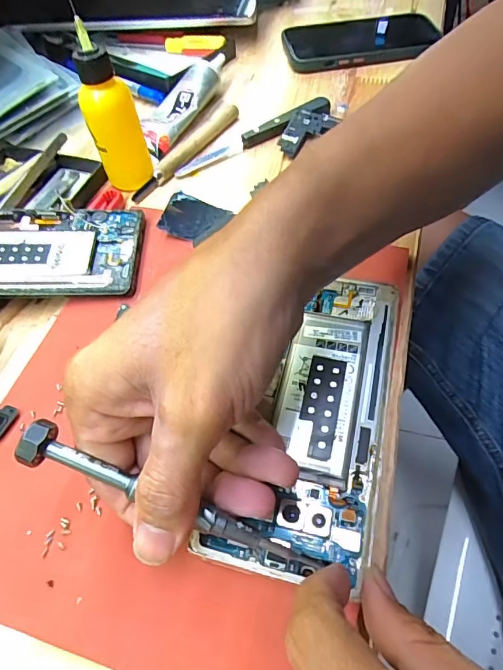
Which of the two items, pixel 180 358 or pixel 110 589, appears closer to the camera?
pixel 180 358

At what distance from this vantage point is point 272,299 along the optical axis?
14.9cm

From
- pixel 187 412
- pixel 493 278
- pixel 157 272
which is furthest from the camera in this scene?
pixel 493 278

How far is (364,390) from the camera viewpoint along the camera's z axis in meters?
0.218

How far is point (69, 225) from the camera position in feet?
0.985

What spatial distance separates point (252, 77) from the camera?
16.93 inches

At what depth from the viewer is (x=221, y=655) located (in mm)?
169

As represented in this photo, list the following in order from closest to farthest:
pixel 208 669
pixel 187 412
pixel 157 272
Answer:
pixel 187 412, pixel 208 669, pixel 157 272

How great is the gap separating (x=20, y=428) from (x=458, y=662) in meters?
0.209

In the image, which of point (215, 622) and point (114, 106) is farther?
point (114, 106)

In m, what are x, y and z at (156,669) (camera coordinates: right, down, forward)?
(-0.036, 0.125, 0.168)

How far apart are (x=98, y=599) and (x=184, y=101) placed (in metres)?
0.368

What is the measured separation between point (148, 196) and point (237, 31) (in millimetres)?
224

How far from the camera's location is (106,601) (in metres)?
0.181

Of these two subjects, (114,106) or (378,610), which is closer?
(378,610)

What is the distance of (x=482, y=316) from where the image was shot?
0.409 metres

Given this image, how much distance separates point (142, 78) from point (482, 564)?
0.569 metres

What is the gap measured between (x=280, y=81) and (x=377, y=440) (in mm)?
364

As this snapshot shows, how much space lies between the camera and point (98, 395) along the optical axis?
15.4cm

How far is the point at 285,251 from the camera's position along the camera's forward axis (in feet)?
0.502

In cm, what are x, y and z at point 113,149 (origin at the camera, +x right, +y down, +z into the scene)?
(-9.6, -12.9, 31.0)

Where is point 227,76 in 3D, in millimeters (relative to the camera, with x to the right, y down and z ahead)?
(-23, -249, 430)

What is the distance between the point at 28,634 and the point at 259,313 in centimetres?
15.8
